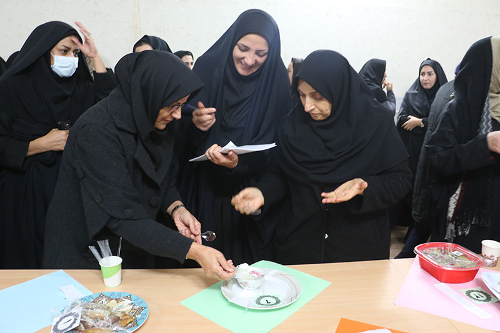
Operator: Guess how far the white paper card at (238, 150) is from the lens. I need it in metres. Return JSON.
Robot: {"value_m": 1.75}
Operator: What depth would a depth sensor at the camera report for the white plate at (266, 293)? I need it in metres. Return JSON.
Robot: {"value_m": 1.45}
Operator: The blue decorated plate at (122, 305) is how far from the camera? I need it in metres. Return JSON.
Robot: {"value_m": 1.35}
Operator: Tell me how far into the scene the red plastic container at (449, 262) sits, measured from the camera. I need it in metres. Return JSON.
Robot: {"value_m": 1.55}
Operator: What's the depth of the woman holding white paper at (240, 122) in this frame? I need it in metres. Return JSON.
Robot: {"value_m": 2.04}
